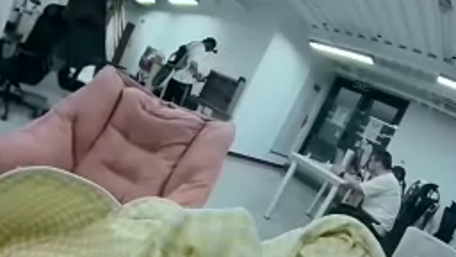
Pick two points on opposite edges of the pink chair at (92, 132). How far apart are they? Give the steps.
Actual size ≈ 73.8 cm
Edges: (18, 127), (230, 142)
Size in pixels = √((230 − 18)² + (142 − 127)²) = 213 px
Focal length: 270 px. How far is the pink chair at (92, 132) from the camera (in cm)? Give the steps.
Distance = focal length × actual size ÷ size in pixels = 270 × 73.8 ÷ 213 = 93.5 cm
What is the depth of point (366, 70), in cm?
440.9
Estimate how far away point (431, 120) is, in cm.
407.0
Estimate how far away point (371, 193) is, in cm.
225.5
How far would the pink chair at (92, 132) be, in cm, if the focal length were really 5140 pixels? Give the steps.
Distance = focal length × actual size ÷ size in pixels = 5140 × 73.8 ÷ 213 = 1780.9 cm
